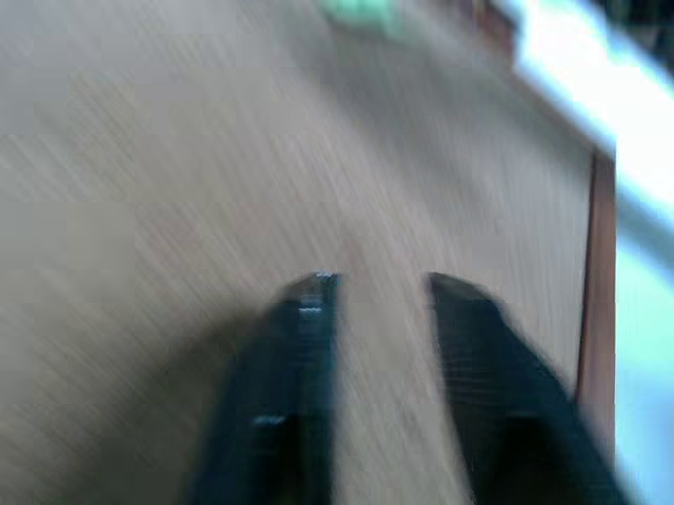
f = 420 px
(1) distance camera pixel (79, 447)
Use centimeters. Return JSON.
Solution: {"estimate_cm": 8.5}
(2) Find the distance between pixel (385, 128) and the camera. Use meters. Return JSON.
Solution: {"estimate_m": 0.201}
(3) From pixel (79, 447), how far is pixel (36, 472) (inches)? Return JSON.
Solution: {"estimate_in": 0.4}
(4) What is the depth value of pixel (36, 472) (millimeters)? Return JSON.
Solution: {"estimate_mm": 77}
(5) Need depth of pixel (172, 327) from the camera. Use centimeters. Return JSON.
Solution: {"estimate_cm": 10.4}
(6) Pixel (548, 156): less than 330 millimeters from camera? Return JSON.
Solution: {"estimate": true}
